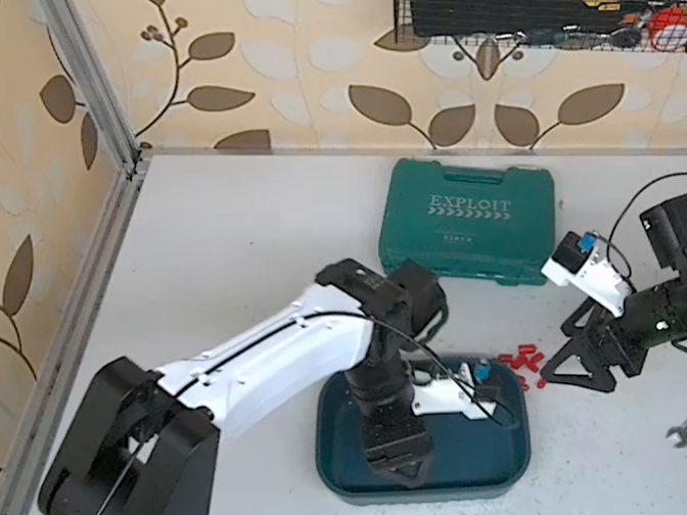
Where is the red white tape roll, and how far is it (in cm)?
(671, 27), 87.5 cm
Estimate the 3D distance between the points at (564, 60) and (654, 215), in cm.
47.1
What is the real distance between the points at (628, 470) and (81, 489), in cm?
63.2
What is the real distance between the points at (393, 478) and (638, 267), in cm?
32.6
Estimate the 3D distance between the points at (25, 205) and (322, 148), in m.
0.456
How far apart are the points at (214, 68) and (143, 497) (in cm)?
81.1
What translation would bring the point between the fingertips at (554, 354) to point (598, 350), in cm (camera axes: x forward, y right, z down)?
-8.9, 3.0, -1.8
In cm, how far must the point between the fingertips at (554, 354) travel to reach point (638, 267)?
14.7
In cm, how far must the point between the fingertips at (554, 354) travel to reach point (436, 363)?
15.1
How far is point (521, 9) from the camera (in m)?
0.863
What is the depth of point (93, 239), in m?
1.187
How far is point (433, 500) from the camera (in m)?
0.866
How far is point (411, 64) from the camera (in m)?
1.135
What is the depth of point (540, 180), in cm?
114.2
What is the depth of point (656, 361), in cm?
75.7
